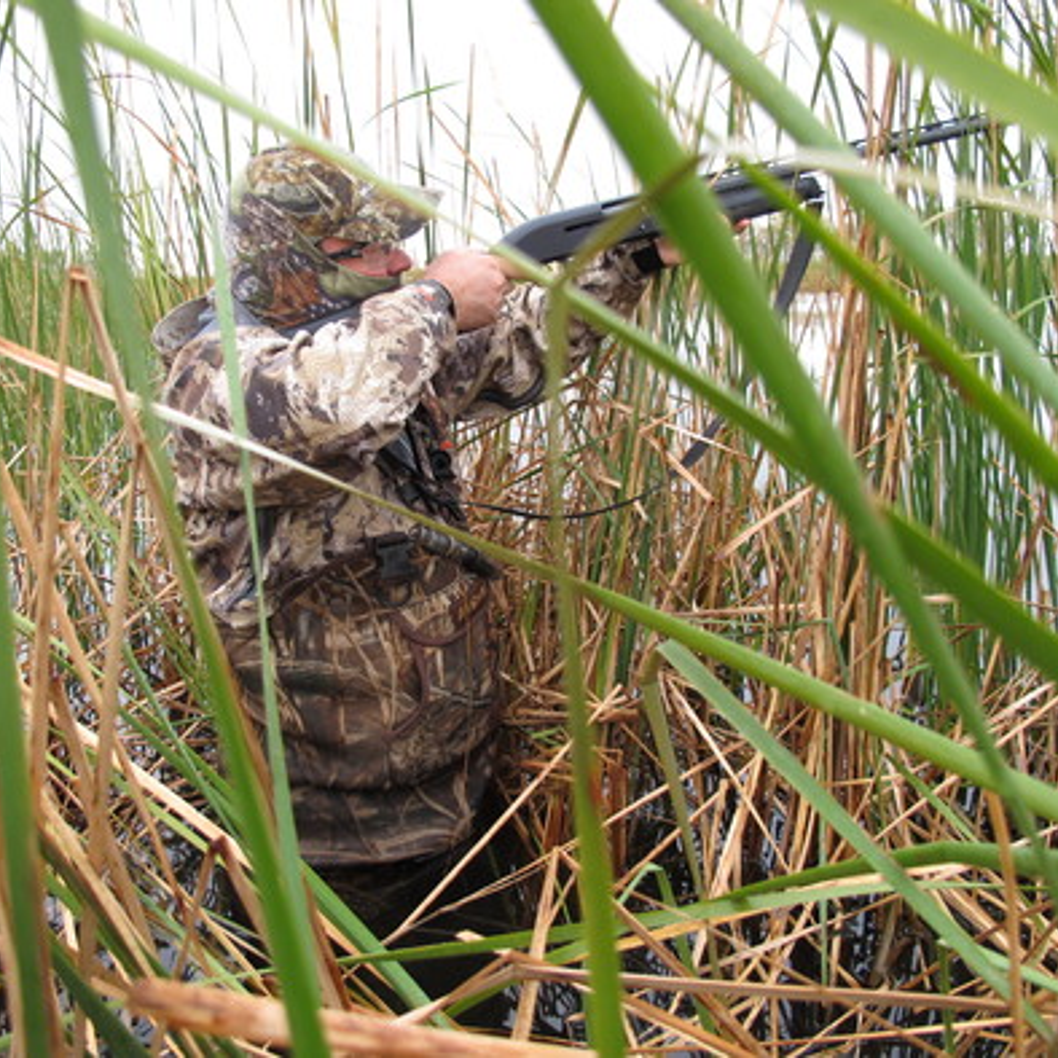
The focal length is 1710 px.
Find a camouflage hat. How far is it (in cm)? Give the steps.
Location: (326, 197)
Edges: (240, 175), (422, 224)
Apparent span = sqrt((422 - 240)^2 + (224 - 175)^2) = 188 px
Real span: about 26.4 cm
Distance from the camera = focal length * real span / apparent span = 1710 * 26.4 / 188 = 240.1 cm
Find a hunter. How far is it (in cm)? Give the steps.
Location: (379, 439)
Edges: (342, 170), (374, 863)
Apparent span = sqrt((374 - 342)^2 + (863 - 170)^2) = 694 px
Real span: about 100.2 cm
Distance from the camera = focal length * real span / apparent span = 1710 * 100.2 / 694 = 246.9 cm
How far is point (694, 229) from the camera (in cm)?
102.1
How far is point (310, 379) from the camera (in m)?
2.265
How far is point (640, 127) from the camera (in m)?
1.016
